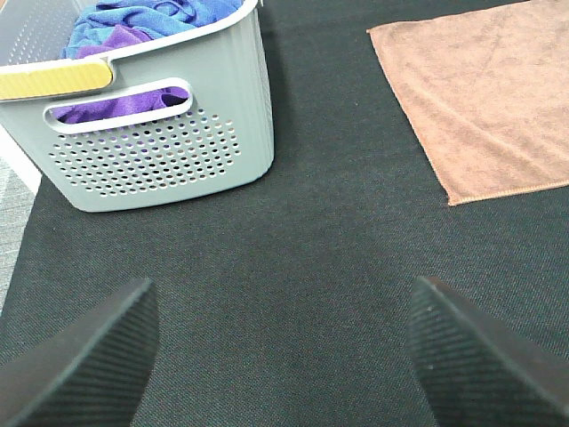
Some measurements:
closer to viewer the crumpled blue cloth near (152, 13) vs pixel (529, 283) - pixel (529, 283)
depth to pixel (546, 202) - 41.8cm
far object pixel (53, 134) vs pixel (49, 207) - pixel (49, 207)
pixel (389, 33) depth value - 62.9cm
pixel (236, 168) depth value - 44.8cm
pixel (230, 292) camera distance - 39.8cm
